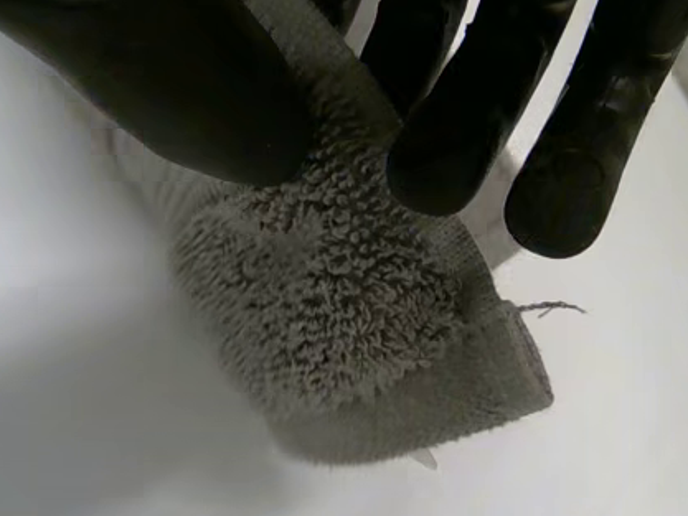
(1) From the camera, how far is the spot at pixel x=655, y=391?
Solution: 43 cm
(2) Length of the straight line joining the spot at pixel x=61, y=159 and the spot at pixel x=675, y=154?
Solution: 55 cm
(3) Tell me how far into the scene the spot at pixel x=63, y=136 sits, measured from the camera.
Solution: 26 cm
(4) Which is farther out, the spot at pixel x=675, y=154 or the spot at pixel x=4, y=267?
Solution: the spot at pixel x=675, y=154
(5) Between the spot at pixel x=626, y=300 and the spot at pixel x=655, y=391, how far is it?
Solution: 6 cm
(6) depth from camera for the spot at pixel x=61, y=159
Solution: 25 cm
